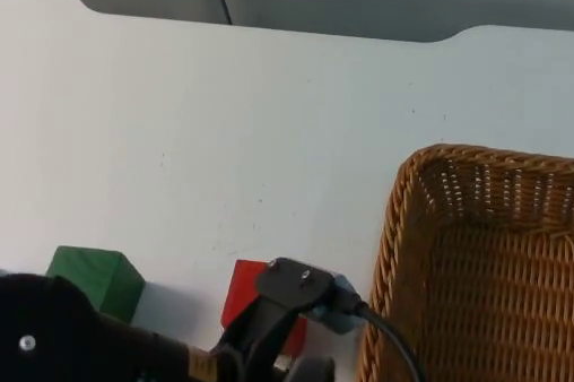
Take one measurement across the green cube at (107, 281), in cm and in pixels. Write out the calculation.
Actual size ≈ 6.8 cm
Endpoints: (52, 258), (140, 295)
Size in the image = √((140 - 52)² + (295 - 258)²) = 95 px
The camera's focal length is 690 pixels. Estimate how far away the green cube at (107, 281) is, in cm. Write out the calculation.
Distance from the camera = focal length × actual size / size in the image = 690 × 6.8 / 95 = 49.4 cm
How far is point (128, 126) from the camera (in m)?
0.63
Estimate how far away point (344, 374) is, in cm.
49.2
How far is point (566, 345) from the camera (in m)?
0.48
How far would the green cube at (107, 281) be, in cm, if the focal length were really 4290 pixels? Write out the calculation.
Distance from the camera = focal length × actual size / size in the image = 4290 × 6.8 / 95 = 307.1 cm
